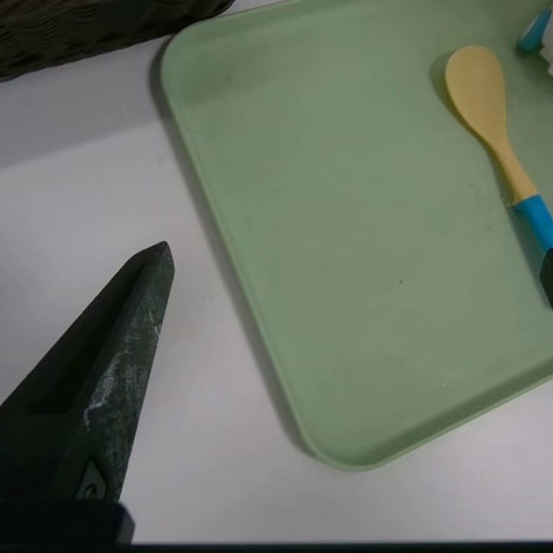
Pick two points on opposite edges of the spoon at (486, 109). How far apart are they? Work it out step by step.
True size ≈ 11.6 cm
Edges: (463, 47), (526, 218)
Apparent size = √((526 − 463)² + (218 − 47)²) = 182 px
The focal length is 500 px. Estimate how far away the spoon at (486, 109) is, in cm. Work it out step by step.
Depth = focal length × true size ÷ apparent size = 500 × 11.6 ÷ 182 = 31.9 cm
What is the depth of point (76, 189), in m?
0.270
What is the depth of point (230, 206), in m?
0.282
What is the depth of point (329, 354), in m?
0.279
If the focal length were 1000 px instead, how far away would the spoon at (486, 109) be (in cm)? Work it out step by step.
Depth = focal length × true size ÷ apparent size = 1000 × 11.6 ÷ 182 = 63.7 cm
